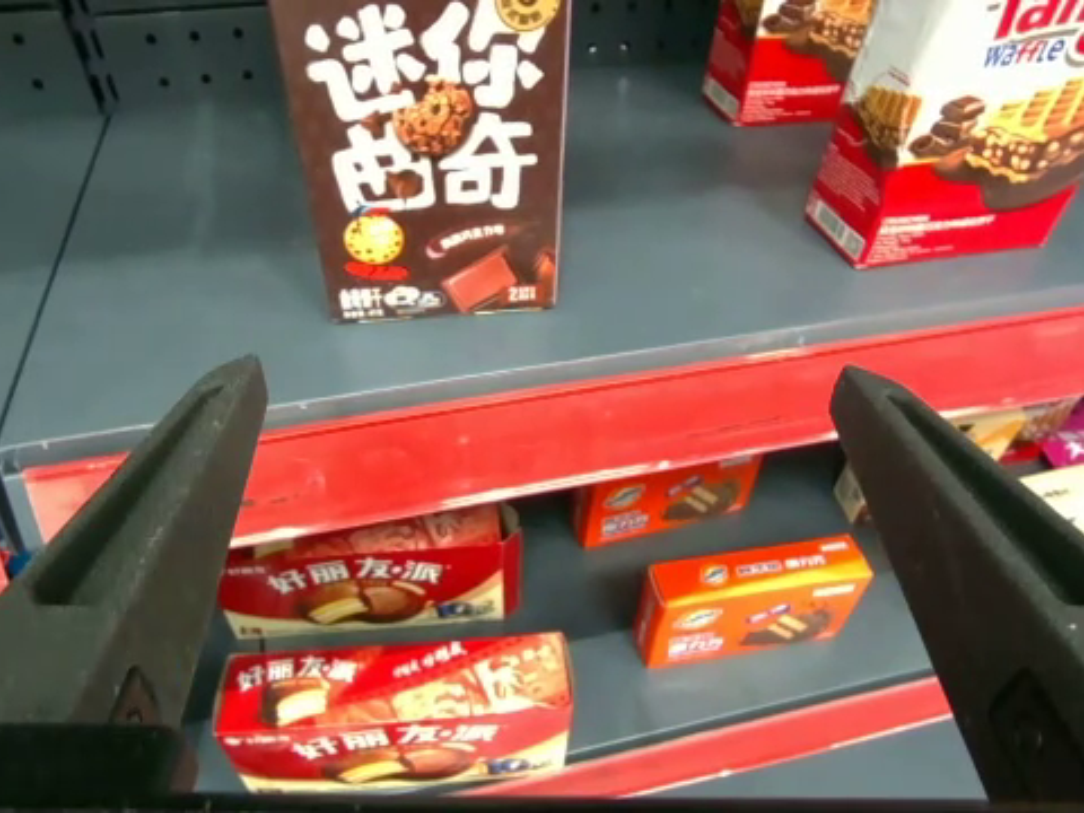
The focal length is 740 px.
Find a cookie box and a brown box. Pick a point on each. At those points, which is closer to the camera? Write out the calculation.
Cookie box: pixel (412, 714), depth: about 48.3 cm
Brown box: pixel (423, 77), depth: about 23.2 cm
Depths: 23.2 < 48.3
Closer to the camera: brown box
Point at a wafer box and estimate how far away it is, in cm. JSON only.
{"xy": [994, 80], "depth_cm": 26.8}
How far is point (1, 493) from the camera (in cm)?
24.9
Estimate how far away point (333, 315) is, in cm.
29.1
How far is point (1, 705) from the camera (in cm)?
6.3
